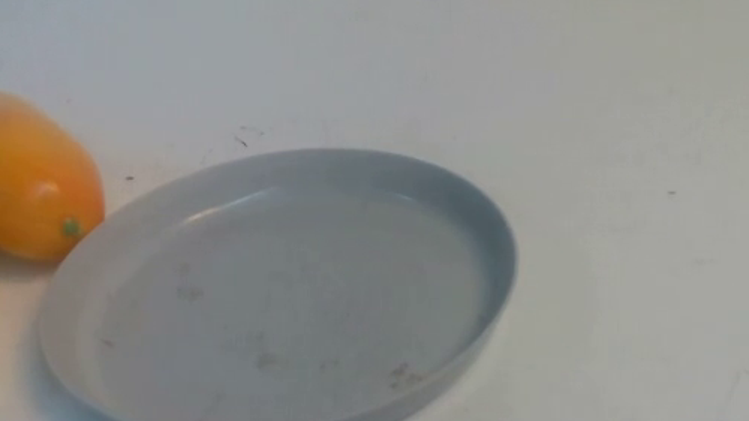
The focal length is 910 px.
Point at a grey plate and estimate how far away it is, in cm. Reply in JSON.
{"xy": [276, 301], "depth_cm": 39.1}
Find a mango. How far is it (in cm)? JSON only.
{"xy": [21, 176], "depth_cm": 40.1}
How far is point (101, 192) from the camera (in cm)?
43.2
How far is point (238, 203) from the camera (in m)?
0.449
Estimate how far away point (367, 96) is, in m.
0.532
